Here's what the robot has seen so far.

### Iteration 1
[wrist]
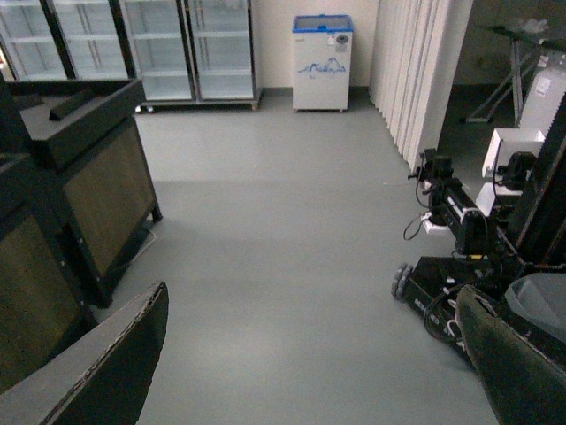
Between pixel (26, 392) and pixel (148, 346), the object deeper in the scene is pixel (148, 346).

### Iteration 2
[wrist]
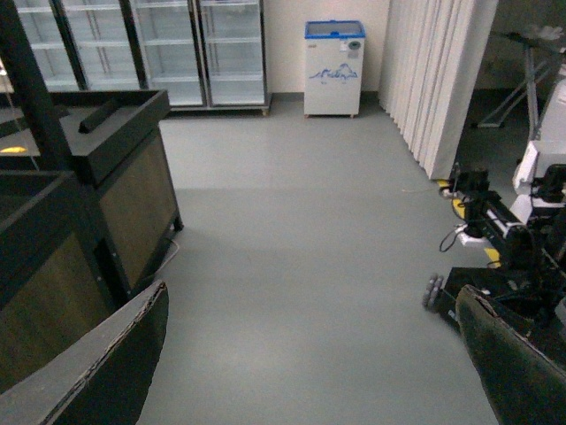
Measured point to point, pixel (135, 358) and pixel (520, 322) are 0.09 m apart.

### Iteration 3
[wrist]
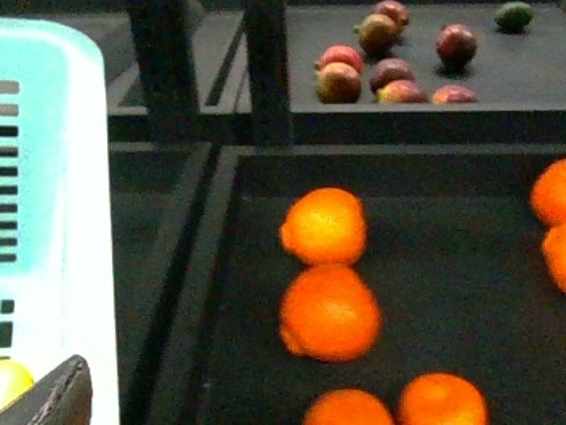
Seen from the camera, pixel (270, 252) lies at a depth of 0.75 m.
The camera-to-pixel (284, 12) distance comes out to 0.77 m.
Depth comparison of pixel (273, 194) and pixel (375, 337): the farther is pixel (273, 194).
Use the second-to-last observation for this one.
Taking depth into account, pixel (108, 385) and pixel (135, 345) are 0.01 m apart.
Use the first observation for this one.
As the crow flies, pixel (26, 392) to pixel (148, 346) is 0.03 m.
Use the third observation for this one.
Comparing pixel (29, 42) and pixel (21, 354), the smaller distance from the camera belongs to pixel (29, 42).
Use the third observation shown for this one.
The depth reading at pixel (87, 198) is 0.31 m.
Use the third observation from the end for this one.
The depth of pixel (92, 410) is 0.07 m.
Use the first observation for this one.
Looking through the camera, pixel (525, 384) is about 0.08 m away.
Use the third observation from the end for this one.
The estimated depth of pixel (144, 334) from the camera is 0.08 m.
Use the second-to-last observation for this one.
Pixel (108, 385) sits 0.07 m from the camera.
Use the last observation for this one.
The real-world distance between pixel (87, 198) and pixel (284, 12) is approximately 0.53 m.
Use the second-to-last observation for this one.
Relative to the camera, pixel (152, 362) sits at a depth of 0.09 m.
